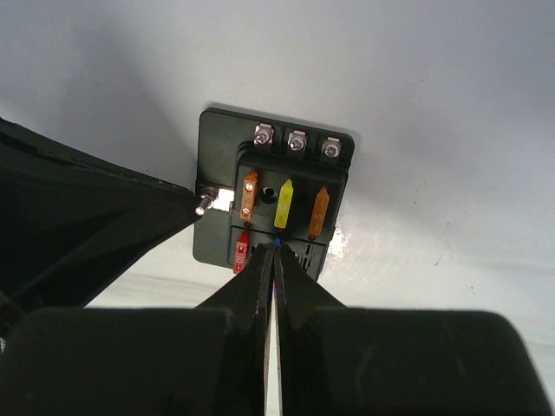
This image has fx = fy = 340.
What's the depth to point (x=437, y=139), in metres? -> 0.145 metres.
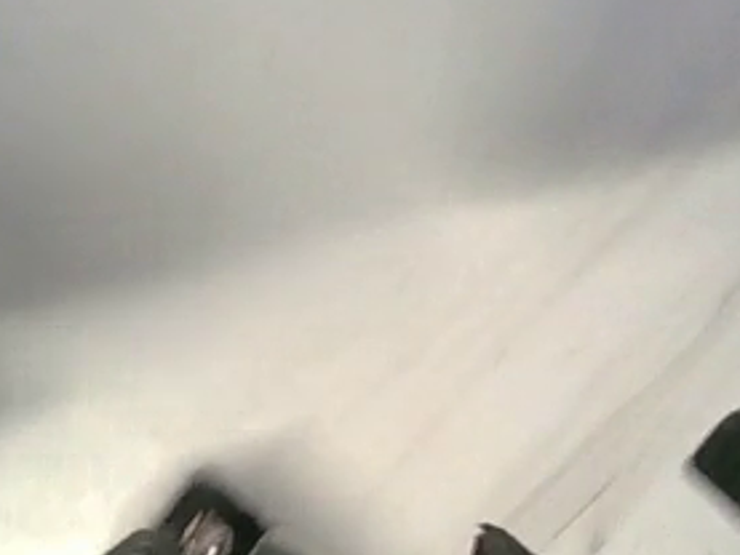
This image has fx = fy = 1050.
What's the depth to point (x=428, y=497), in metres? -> 0.225 metres.
